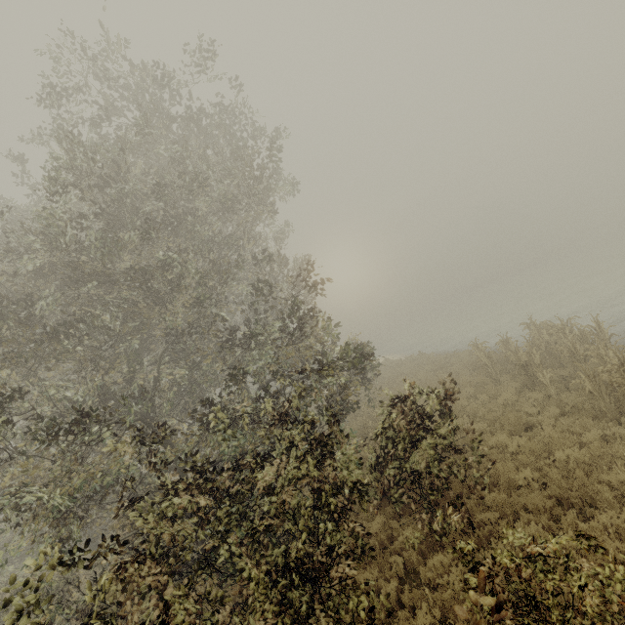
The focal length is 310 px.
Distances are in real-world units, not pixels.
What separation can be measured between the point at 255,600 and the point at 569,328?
47.9 feet

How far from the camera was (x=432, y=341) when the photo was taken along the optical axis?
33.3 m

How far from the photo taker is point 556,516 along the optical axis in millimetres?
6387

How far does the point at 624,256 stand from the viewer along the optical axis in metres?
32.3

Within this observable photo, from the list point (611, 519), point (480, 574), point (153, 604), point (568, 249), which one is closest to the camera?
point (480, 574)

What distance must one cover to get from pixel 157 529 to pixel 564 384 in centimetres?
1373

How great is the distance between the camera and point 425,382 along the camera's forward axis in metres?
18.2

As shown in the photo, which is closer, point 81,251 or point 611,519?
point 611,519

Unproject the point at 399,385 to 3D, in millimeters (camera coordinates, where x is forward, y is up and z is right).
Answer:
(19234, -4478, 5380)

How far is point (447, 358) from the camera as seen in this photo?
2153 centimetres

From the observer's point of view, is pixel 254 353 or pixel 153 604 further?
pixel 254 353

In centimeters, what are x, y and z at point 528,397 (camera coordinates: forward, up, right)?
(1185, -324, 820)

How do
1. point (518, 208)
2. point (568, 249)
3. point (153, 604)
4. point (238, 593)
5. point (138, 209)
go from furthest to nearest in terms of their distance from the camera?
point (518, 208)
point (568, 249)
point (138, 209)
point (238, 593)
point (153, 604)

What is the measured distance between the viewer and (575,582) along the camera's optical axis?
298 cm

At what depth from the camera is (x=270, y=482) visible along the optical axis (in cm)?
518

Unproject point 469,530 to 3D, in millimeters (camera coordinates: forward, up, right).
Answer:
(6543, -4570, 3282)

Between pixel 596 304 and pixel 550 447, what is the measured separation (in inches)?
691

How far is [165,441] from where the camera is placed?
349 inches

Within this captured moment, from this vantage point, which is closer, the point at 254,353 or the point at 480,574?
the point at 480,574

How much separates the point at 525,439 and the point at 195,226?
11149 mm

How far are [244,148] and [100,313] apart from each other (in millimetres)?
7093
